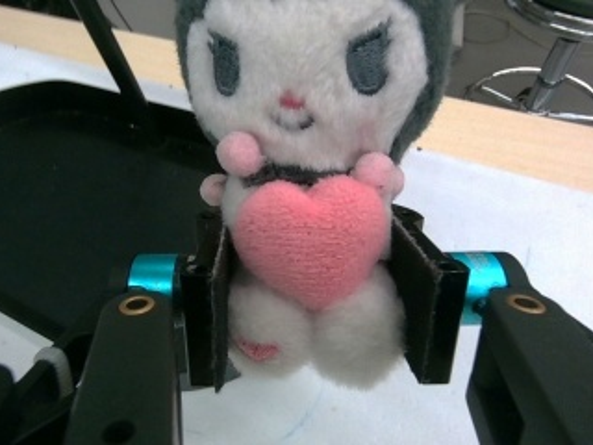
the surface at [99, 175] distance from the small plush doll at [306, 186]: 23.0 cm
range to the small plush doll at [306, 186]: 8.5 cm
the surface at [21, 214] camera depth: 24.9 cm
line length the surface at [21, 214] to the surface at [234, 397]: 18.6 cm
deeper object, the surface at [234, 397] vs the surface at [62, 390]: The surface at [234, 397]
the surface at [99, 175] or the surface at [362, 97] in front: The surface at [362, 97]
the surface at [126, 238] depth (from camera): 23.6 cm
